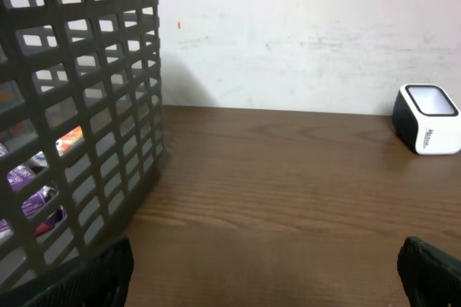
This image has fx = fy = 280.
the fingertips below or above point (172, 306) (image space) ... above
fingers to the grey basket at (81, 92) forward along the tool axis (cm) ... 13
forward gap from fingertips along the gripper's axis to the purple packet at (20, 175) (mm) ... 153
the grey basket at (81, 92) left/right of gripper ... left
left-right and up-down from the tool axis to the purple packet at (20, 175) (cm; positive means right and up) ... (-23, -6)
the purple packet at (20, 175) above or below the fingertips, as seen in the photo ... above
